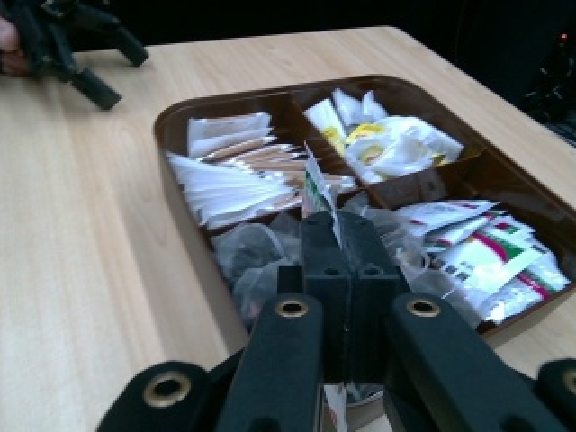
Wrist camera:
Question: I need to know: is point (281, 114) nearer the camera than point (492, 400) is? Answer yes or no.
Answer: No.

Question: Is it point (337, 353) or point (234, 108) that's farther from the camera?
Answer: Point (234, 108).

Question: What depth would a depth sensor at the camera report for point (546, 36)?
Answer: 136.3 cm.

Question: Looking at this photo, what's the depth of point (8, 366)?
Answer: 22.3 cm.

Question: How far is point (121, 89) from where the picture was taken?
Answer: 42.6 cm.

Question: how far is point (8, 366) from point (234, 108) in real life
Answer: 23.2 cm.

